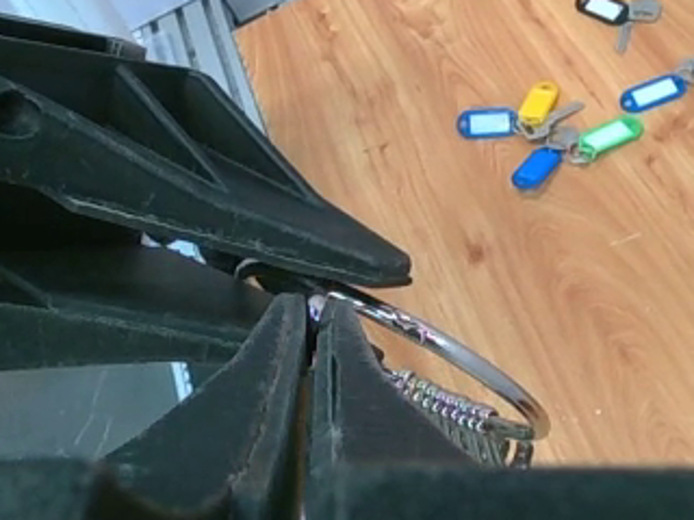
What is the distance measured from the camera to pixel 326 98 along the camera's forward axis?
2.419 feet

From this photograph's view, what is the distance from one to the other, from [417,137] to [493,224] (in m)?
0.11

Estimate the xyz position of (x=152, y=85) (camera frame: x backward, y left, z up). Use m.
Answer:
(-0.194, 0.045, 0.041)

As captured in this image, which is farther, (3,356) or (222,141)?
(222,141)

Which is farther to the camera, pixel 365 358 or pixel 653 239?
pixel 653 239

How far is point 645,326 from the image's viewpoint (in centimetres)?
54.8

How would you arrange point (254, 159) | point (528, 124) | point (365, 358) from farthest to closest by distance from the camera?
point (528, 124) > point (254, 159) > point (365, 358)

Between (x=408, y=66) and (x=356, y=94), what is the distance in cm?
5.1

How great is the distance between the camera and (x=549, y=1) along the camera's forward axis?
702mm

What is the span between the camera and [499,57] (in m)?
0.69

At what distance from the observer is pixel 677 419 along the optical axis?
516mm

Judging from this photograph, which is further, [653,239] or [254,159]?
[653,239]

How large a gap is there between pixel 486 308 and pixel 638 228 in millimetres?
118

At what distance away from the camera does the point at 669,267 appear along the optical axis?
560 mm

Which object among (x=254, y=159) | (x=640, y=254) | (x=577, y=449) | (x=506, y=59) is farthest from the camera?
(x=506, y=59)

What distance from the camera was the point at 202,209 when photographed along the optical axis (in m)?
0.16

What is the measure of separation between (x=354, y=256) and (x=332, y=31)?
64.6 cm

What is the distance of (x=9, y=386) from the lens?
70.6 centimetres

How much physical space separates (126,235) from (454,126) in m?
0.50

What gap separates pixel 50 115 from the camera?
0.15 metres

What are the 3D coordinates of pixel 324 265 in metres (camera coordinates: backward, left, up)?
(-0.165, 0.004, -0.001)

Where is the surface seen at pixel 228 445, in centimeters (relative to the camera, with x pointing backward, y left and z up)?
(-8.4, 1.2, -1.8)

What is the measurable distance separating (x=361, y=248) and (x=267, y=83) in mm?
630
